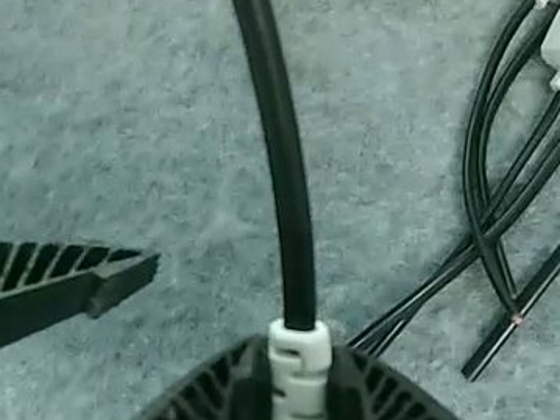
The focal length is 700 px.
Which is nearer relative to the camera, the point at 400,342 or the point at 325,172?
the point at 400,342

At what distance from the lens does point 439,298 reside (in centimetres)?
22.2

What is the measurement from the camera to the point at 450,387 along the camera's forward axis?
0.21m

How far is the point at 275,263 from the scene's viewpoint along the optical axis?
0.25m

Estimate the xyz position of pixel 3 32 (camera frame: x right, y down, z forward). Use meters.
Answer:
(-0.125, -0.081, 0.341)

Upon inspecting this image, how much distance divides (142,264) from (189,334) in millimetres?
110

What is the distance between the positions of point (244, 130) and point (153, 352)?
0.290 feet

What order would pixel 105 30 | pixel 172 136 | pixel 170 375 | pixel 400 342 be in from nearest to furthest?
pixel 400 342, pixel 170 375, pixel 172 136, pixel 105 30

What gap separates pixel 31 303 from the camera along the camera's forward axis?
128 mm

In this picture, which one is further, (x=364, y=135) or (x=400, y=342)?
(x=364, y=135)

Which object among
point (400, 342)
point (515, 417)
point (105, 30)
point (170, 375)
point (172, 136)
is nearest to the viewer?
point (515, 417)

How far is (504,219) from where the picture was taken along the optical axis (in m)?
0.21

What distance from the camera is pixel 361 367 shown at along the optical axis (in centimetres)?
11.7

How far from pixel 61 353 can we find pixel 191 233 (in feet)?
0.21

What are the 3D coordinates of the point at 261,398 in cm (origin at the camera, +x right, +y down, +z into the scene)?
(-0.3, 3.0, 11.1)

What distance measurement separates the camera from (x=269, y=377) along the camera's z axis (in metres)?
0.11

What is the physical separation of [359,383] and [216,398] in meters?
0.02

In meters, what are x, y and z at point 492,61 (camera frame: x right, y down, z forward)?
(0.072, -0.051, 0.236)

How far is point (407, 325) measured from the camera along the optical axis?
22.3cm

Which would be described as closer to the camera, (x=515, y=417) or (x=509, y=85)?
(x=515, y=417)

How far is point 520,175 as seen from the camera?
22.4cm

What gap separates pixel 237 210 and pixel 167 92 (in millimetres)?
64

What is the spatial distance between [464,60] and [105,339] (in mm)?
164
